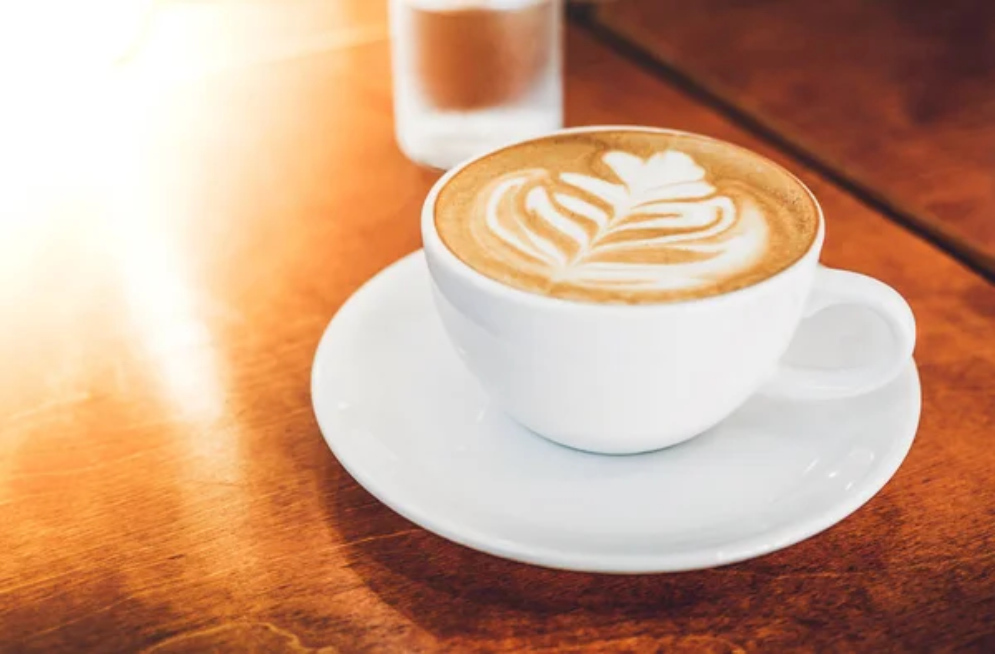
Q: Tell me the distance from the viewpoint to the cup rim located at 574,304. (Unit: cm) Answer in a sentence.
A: The estimated depth of the cup rim located at 574,304 from the camera is 38 centimeters.
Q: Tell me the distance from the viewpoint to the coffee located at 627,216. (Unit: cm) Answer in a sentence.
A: The estimated depth of the coffee located at 627,216 from the camera is 42 centimeters.
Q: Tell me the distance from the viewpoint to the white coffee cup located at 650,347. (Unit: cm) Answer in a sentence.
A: The estimated depth of the white coffee cup located at 650,347 from the camera is 38 centimeters.
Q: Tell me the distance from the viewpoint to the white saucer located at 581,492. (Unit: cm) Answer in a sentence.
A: The estimated depth of the white saucer located at 581,492 from the camera is 40 centimeters.
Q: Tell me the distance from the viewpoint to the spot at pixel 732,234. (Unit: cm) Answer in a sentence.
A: The estimated depth of the spot at pixel 732,234 from the camera is 41 centimeters.
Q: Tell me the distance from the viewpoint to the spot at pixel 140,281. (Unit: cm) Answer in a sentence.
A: The estimated depth of the spot at pixel 140,281 from the camera is 51 centimeters.
